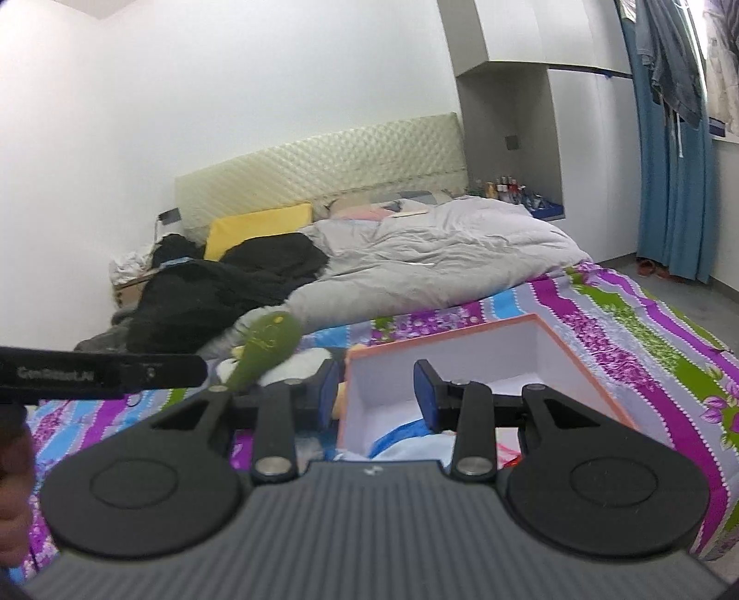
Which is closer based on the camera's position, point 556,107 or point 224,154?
point 556,107

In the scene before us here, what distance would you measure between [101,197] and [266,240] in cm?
145.4

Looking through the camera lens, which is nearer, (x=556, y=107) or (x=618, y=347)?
(x=618, y=347)

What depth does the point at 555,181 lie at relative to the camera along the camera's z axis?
170.0cm

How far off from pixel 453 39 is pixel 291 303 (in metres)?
1.823

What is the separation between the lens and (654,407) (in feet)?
1.170

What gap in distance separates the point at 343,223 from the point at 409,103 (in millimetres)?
1117

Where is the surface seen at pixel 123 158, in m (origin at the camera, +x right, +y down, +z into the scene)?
(-1.735, -0.879, 1.770)

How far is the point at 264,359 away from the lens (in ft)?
1.740

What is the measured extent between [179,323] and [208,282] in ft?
0.442

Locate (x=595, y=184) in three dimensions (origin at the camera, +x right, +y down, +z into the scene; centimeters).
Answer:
(129.0, -59.6, 165.9)

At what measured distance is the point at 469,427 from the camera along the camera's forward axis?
0.071m

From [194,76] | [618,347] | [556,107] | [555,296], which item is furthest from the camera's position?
[194,76]

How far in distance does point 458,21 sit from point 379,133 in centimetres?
83.6

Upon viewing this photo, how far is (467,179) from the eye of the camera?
78.35 inches

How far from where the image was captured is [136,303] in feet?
3.661

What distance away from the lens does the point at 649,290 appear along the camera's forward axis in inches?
62.16

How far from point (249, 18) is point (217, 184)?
1.136m

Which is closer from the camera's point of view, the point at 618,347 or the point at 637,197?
the point at 618,347

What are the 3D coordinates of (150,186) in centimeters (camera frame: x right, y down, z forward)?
(-151.3, -66.5, 187.7)

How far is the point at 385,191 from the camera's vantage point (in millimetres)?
1969

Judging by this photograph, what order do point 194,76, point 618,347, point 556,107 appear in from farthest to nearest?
1. point 194,76
2. point 556,107
3. point 618,347

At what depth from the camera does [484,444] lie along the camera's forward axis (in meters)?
0.063
